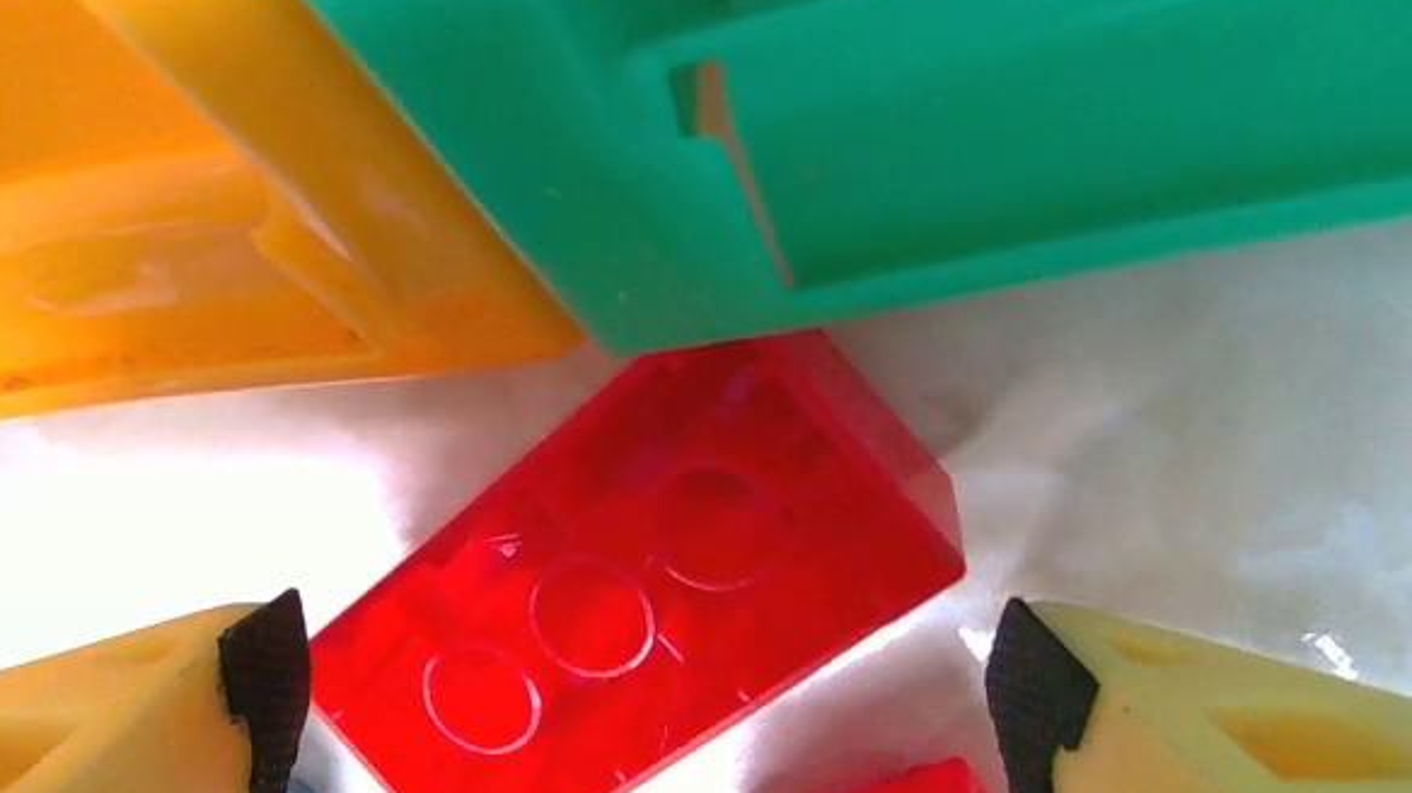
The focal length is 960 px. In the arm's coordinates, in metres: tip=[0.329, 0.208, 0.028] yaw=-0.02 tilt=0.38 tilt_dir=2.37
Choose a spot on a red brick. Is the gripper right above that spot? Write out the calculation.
Red brick: at (639, 608)
Spot straight below the gripper: (645, 650)
Offset right in the picture ≈ 0.000 m
Offset up in the picture ≈ 0.004 m
Picture right, in the arm's axes = (cos(yaw), sin(yaw)) = (cos(-0.02), sin(-0.02)) = (1.000, -0.020)
Picture up, in the arm's axes = (-sin(yaw), cos(yaw)) = (0.020, 1.000)
Move = offset right × picture right + offset up × picture up = 0.000 × (1.000, -0.020) + 0.004 × (0.020, 1.000) = (0.000, 0.004) m
New position = tip + move = (0.329, 0.208) + (0.000, 0.004) = (0.329, 0.212) m
Length of the move = √(0.000² + 0.004²) = 0.004 m
Lined up (within 0.02 m)? 0.004 < 0.02, so yes
